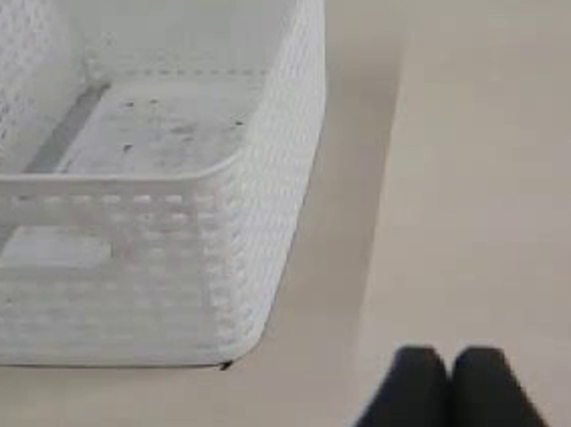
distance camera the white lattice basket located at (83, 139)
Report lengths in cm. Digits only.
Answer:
50.1
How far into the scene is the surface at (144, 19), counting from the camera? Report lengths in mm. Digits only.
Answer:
518
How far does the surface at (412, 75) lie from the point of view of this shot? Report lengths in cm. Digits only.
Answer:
51.6
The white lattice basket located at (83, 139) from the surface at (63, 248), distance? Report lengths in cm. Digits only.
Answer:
8.5
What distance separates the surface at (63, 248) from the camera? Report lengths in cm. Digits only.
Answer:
43.4
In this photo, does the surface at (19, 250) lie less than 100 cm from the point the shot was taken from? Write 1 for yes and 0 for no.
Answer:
1
